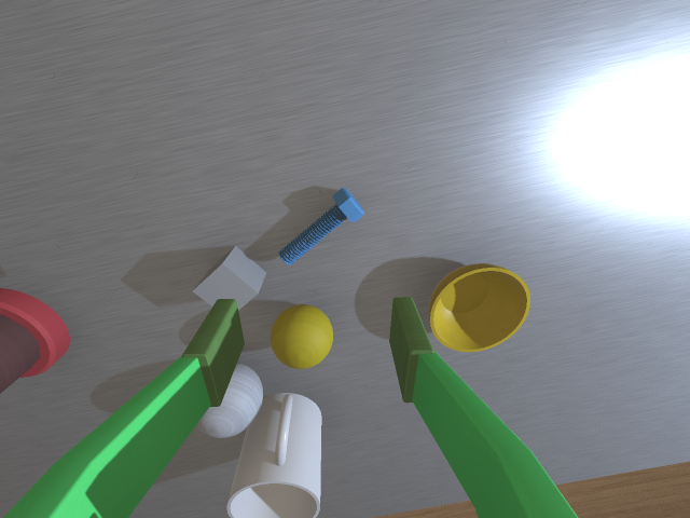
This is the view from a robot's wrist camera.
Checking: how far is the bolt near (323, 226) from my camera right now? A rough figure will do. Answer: 239 mm
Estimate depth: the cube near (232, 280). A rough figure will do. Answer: 235 mm
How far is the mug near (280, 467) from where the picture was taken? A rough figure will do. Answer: 266 mm
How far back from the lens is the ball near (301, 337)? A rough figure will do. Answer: 244 mm
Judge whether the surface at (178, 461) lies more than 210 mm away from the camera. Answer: yes
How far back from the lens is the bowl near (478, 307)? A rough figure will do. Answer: 299 mm
